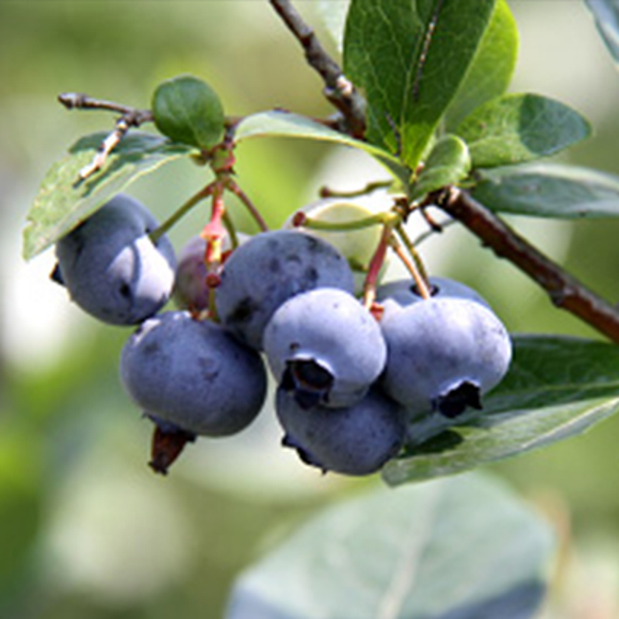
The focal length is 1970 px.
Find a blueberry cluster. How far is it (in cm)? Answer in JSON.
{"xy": [282, 330], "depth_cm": 18.0}
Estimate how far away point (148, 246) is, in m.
0.194
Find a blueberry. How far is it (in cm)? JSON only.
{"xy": [193, 375], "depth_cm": 18.6}
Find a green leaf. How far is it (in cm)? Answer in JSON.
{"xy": [535, 406], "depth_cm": 20.6}
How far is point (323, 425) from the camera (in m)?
0.184
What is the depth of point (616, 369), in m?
0.211
